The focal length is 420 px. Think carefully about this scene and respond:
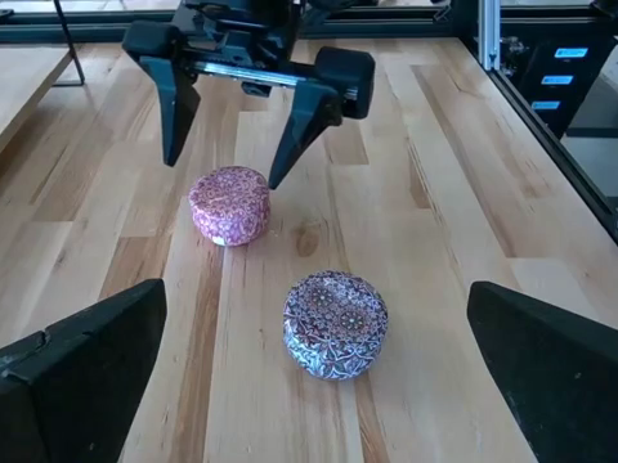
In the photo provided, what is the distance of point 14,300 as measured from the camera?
28.6cm

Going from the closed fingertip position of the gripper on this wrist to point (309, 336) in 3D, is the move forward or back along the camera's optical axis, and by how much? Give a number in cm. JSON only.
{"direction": "forward", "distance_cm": 12.7}

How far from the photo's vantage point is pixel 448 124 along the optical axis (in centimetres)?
48.1

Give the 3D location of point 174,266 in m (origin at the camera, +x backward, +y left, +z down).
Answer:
(-0.316, 0.104, 0.027)

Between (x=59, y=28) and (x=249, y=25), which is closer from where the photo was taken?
(x=249, y=25)

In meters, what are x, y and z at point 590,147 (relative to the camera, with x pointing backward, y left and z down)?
(-2.223, -1.436, -0.431)

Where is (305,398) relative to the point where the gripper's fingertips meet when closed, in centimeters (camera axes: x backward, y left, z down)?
(-14.1, 0.5, 8.0)

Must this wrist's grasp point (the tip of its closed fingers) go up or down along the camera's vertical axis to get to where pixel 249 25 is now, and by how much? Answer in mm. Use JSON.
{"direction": "up", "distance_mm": 165}

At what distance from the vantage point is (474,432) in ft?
0.796

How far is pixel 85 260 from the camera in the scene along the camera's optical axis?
1.035ft

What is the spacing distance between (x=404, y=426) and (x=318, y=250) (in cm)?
14.3

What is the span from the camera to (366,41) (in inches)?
25.40

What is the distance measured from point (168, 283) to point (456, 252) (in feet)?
0.744

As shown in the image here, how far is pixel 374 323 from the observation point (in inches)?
9.59

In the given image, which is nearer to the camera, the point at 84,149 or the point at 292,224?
the point at 292,224

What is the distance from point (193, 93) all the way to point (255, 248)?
13.7 centimetres

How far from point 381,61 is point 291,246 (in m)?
0.380

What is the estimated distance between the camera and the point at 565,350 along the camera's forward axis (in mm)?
78

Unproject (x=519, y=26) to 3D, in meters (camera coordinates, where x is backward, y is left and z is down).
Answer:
(-0.672, -0.327, -0.320)

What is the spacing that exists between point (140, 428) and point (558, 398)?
22.5 cm

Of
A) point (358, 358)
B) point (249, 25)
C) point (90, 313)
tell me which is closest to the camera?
point (90, 313)

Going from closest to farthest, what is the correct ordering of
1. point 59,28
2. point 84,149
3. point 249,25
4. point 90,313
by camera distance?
point 90,313 → point 249,25 → point 84,149 → point 59,28

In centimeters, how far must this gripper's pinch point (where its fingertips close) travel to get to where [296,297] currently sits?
14.7

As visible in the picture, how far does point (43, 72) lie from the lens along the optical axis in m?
0.439

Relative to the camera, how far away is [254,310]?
0.292m

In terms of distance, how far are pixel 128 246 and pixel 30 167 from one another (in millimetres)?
164

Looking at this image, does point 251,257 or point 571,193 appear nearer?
point 251,257
